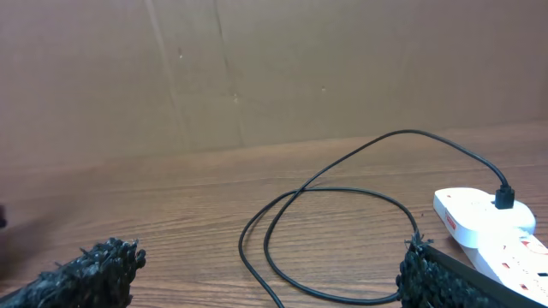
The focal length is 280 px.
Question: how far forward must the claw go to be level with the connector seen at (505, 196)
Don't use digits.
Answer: Six inches

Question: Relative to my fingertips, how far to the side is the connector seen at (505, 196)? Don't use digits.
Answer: Nine inches to the right

